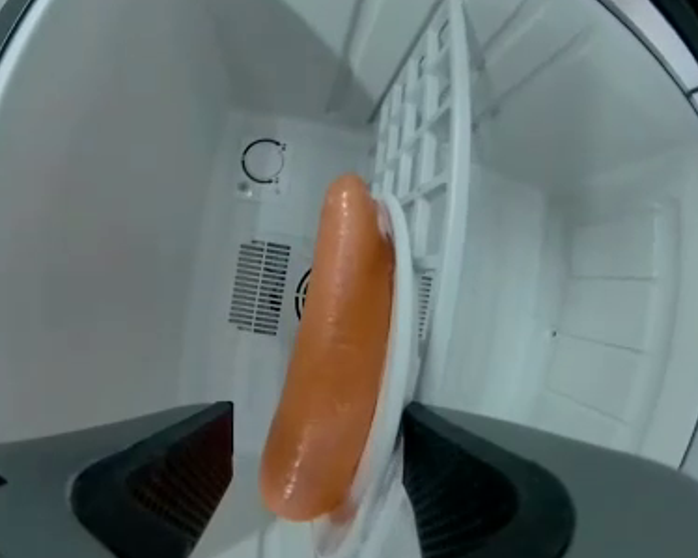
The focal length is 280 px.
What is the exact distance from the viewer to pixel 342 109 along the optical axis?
0.228m

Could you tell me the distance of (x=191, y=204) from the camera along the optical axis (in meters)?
0.201

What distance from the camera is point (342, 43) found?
15.0cm

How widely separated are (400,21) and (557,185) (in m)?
0.278

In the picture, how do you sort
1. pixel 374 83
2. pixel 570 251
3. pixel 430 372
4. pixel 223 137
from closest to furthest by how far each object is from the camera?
pixel 430 372 → pixel 374 83 → pixel 223 137 → pixel 570 251

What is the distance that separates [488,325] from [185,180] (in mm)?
338

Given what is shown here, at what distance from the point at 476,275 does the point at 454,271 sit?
22.7 cm

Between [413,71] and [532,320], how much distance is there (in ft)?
1.013

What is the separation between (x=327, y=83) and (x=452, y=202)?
16.3cm

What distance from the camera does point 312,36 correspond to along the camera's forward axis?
0.145 metres

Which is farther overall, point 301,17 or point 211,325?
point 211,325

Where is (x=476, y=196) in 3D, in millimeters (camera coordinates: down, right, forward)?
(-91, 145, 301)

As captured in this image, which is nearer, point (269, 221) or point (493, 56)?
point (493, 56)

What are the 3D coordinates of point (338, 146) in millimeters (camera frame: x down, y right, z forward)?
(-131, -8, 262)

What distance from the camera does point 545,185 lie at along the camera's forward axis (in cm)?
30.6

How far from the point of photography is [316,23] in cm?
13.3

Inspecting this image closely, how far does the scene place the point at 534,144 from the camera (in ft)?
0.753

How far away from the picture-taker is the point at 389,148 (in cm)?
18.9

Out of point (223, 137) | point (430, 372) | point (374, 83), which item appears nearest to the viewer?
point (430, 372)

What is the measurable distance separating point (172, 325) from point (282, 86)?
0.223 metres

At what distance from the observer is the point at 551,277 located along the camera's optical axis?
1.015ft

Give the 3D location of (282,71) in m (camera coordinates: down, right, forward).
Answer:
(-0.160, -0.047, 0.182)

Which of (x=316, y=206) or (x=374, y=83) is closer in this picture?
(x=374, y=83)
